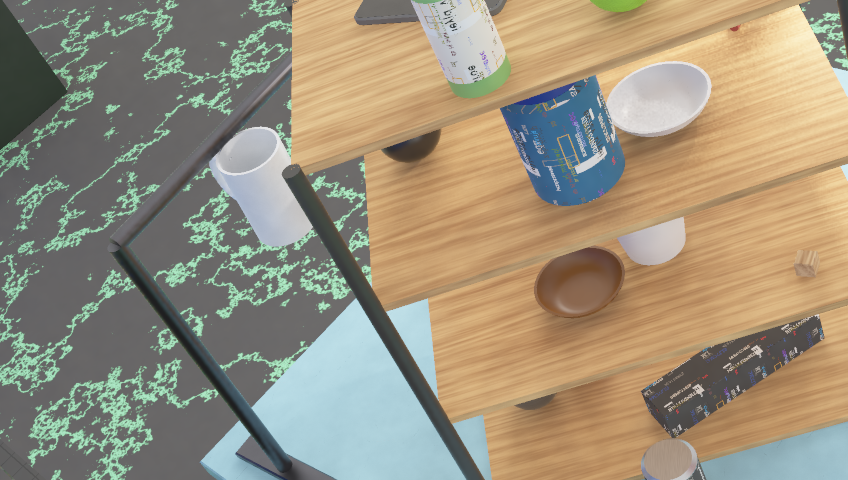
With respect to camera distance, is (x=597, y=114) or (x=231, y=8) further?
(x=231, y=8)

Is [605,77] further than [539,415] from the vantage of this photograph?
No

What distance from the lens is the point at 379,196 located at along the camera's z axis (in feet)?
4.090

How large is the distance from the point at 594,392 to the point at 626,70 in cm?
38.6

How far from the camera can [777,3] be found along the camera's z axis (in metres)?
0.954

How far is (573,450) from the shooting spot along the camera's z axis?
1.388m

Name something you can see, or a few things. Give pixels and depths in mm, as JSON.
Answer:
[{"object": "bowl", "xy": [659, 98], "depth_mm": 1190}, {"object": "box", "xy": [725, 373], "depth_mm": 1335}]

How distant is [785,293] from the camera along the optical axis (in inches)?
47.54

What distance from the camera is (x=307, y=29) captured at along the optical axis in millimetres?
1170

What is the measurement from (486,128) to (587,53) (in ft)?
0.907

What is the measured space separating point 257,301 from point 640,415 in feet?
5.047

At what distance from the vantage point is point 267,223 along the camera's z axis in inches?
52.89

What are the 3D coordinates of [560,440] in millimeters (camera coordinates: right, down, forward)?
(150, 220, 1404)

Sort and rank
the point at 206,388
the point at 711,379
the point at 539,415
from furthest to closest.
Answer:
the point at 206,388
the point at 539,415
the point at 711,379

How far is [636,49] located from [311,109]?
0.916ft

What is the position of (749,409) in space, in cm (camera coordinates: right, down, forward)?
(34.2, 17.8, 134.2)

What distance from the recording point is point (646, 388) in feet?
4.457

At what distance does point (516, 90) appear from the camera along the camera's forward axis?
0.993 m
